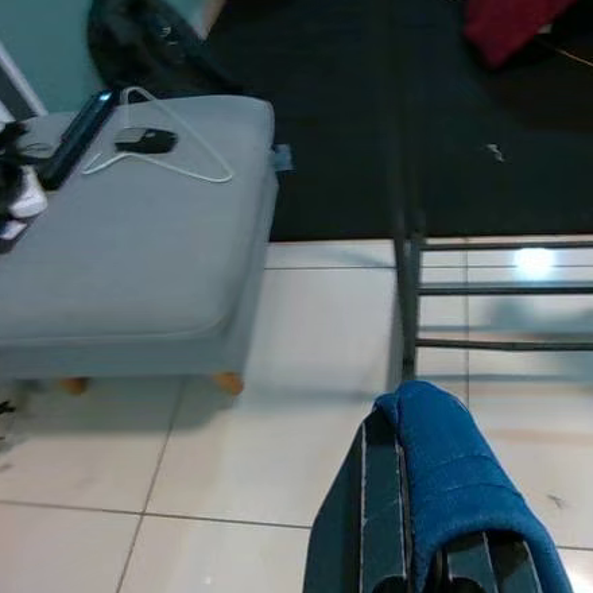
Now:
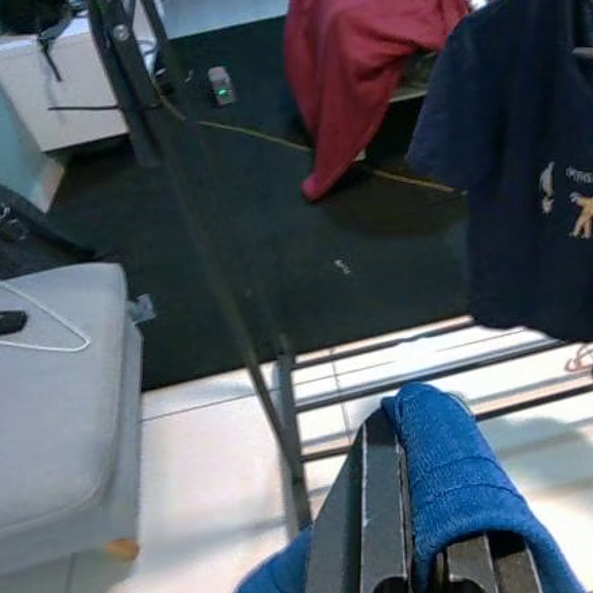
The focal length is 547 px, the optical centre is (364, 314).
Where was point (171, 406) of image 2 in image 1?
[295, 261]
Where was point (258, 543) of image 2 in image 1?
[355, 412]
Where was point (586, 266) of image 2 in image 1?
out of view
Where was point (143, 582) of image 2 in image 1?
[243, 417]
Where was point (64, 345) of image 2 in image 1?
[207, 174]
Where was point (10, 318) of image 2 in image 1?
[161, 137]
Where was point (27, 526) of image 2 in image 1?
[153, 339]
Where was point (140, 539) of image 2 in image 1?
[246, 378]
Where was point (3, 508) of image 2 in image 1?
[134, 318]
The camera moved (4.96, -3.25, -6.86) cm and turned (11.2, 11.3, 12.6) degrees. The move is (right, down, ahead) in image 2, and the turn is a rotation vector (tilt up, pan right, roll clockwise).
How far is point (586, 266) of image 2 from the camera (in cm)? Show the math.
Same point in image 1: out of view, so can't triangulate
Depth by eye ~ 72.1 cm
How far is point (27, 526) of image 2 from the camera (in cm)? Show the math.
Same point in image 1: (153, 339)
Lens distortion: small
Without the rotation = (153, 339) rotated by (-11.2, -11.3, -12.6) degrees = (31, 523)
Shift in x = 31 - 27 = 4 px, too small to triangulate
Depth by eye ~ 73.2 cm
